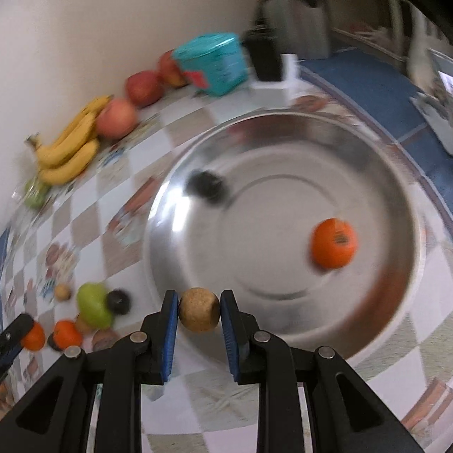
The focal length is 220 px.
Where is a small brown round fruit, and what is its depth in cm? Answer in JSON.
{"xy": [198, 309], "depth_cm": 10.9}
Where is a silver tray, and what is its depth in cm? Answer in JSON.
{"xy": [292, 170], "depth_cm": 18.5}
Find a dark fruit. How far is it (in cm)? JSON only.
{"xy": [118, 301], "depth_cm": 19.7}
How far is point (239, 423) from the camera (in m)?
0.129
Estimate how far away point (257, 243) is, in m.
0.179
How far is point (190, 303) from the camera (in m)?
0.112
